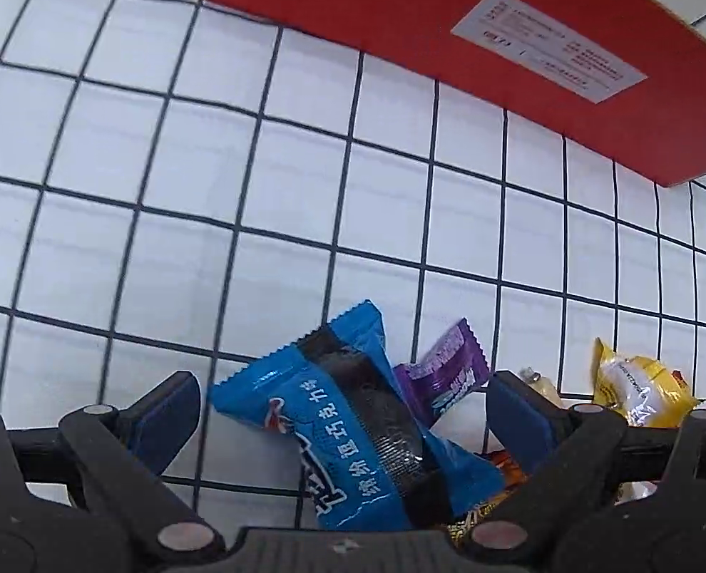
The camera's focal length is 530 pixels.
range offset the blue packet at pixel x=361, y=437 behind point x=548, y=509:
3.2 inches.
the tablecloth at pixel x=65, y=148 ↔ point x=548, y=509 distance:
7.4 inches.
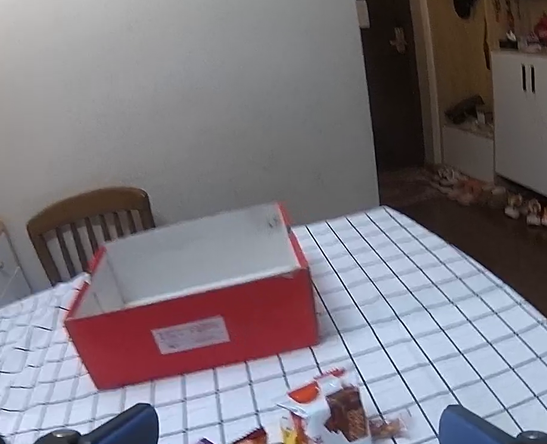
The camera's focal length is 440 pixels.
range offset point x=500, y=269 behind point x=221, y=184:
18.1 inches.
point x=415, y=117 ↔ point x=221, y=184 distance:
87.8 inches.
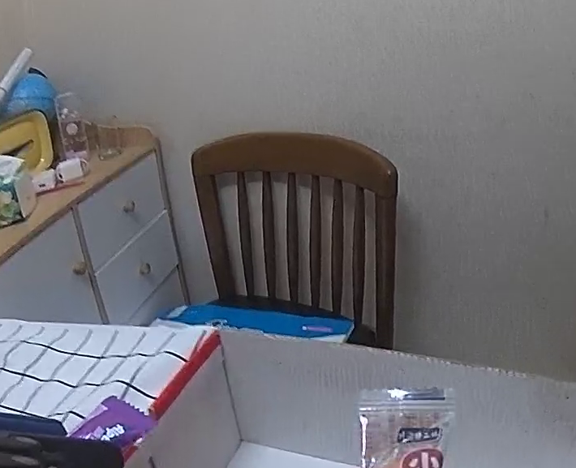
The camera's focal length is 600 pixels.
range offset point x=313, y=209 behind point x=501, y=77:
7.3 inches.
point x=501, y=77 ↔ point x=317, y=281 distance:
20.9 inches.
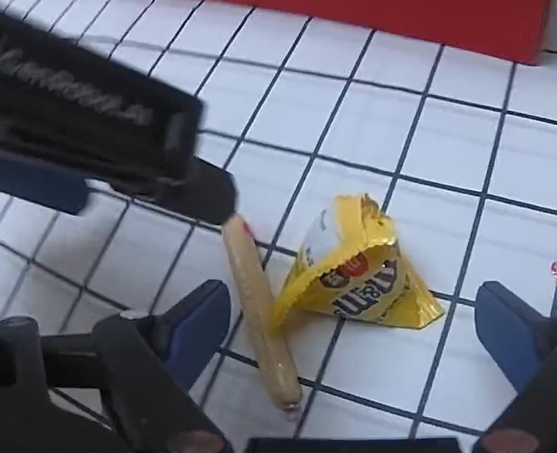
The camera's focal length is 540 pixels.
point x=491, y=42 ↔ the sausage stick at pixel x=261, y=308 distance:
6.4 inches.
